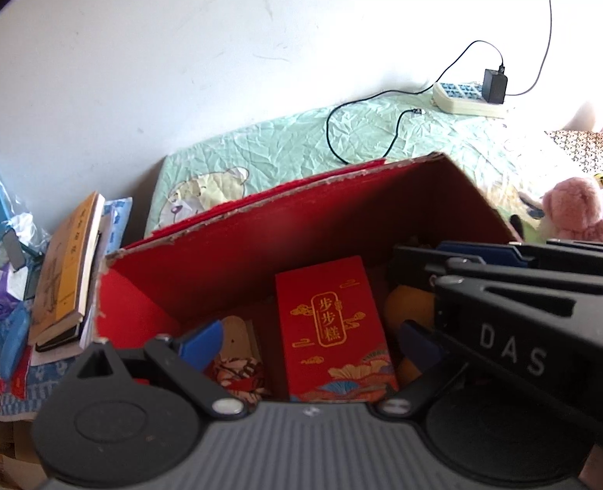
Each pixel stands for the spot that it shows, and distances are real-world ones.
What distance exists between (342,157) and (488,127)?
30.6 cm

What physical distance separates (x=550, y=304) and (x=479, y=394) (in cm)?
2.8

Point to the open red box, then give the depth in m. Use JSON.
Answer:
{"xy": [243, 242], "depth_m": 0.227}

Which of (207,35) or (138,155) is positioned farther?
(138,155)

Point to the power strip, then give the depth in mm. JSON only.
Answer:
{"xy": [464, 97], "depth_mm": 445}

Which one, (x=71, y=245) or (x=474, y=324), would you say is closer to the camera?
(x=474, y=324)

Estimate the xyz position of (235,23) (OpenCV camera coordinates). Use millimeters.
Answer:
(-117, -376, 374)

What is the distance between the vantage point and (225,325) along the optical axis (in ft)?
0.828

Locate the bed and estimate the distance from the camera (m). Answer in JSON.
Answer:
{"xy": [382, 130], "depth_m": 0.457}

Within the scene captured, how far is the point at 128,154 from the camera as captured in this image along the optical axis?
0.506m

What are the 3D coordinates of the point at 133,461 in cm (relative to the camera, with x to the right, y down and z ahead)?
(-3.2, 4.0, 3.5)

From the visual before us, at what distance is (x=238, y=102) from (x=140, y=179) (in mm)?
276

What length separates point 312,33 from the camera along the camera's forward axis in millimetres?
416

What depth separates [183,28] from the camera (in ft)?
1.162

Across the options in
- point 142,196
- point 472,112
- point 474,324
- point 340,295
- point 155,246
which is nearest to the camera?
point 474,324

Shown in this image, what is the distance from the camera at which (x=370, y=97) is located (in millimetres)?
533

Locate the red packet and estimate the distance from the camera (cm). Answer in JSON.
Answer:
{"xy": [328, 327], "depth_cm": 22.5}

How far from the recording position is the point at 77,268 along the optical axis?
1.085ft

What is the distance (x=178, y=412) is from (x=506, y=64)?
0.859 meters

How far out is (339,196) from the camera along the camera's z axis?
217mm

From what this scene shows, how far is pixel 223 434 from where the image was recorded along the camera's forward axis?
4.8cm
